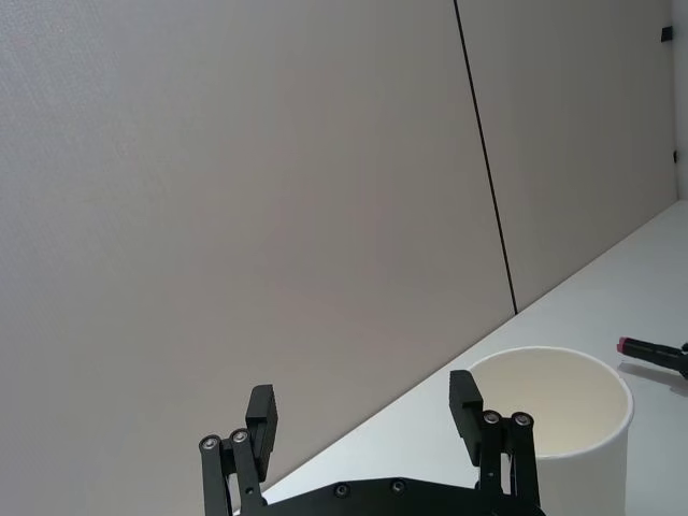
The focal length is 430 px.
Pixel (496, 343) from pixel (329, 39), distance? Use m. 0.351
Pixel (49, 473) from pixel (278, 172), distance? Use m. 0.261
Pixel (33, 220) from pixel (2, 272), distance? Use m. 0.035
